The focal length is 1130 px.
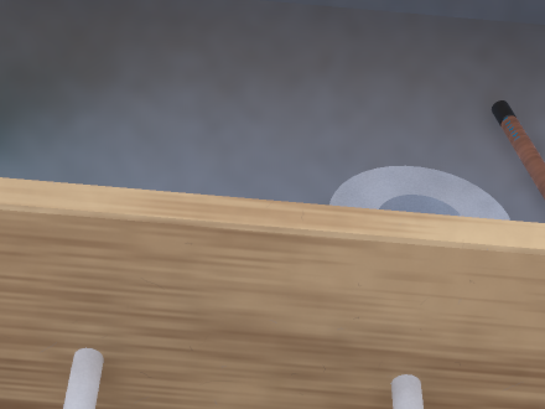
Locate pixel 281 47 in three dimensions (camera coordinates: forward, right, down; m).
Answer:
(0.525, 0.004, -0.073)

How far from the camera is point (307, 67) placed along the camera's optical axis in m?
0.514

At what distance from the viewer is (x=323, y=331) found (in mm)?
290

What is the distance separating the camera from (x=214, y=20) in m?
0.539

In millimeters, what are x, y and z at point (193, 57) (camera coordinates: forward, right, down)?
(512, -36, -66)

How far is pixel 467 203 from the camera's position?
1.364 ft

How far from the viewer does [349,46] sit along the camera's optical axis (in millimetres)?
532

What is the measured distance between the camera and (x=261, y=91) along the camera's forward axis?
1.626ft

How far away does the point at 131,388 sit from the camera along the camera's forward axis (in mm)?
305

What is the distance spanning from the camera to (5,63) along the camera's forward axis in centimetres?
49.3

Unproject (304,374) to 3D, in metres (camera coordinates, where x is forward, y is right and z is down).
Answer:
(0.301, 0.008, 0.045)

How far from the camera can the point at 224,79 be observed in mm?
500
